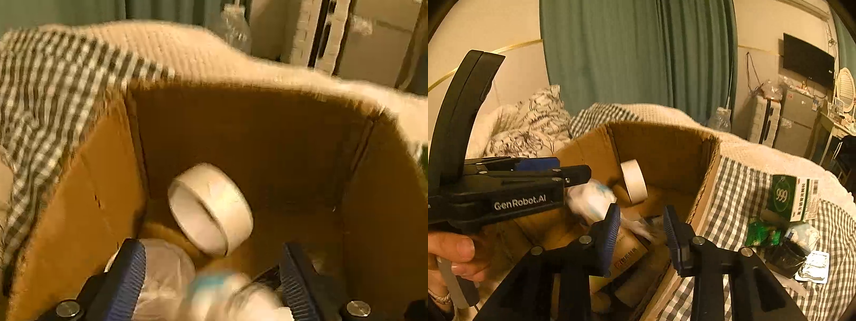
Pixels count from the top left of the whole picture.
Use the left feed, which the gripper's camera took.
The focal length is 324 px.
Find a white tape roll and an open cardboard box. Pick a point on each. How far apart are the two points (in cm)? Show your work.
White tape roll: at (210, 207), depth: about 24.2 cm
Open cardboard box: at (260, 104), depth: about 24.6 cm
Difference across the image: about 8.7 cm
Depth difference = 24.6 - 24.2 = 0.4 cm
Total distance = sqrt(difference across the image^2 + depth difference^2) = sqrt(8.7^2 + 0.4^2) = 8.7 cm
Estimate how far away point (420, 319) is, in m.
0.099
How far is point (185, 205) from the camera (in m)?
0.292
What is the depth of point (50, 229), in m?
0.157
